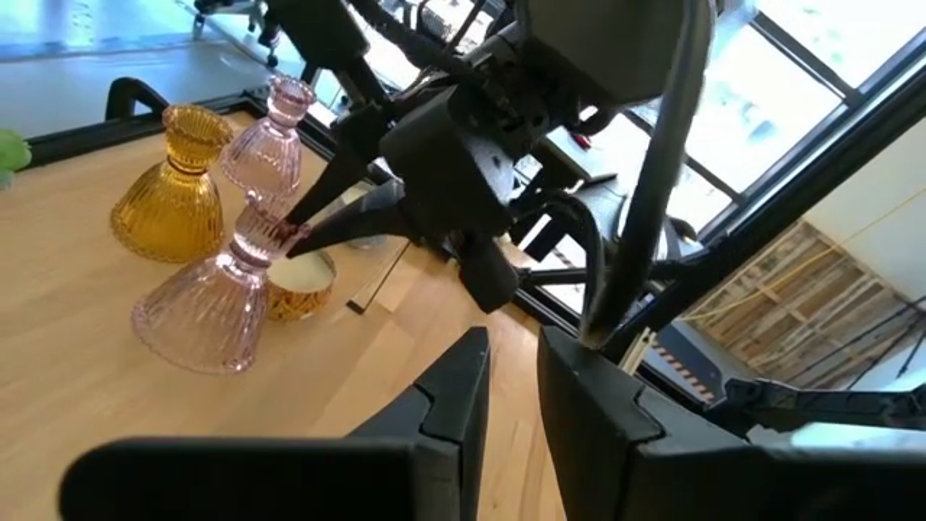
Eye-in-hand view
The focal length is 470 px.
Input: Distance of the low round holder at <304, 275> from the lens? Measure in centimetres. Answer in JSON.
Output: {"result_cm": 32.6}
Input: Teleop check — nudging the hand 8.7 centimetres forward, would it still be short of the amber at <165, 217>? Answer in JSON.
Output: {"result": true}
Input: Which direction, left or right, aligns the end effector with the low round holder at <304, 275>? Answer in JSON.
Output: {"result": "left"}
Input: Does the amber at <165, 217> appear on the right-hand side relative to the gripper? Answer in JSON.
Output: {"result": false}
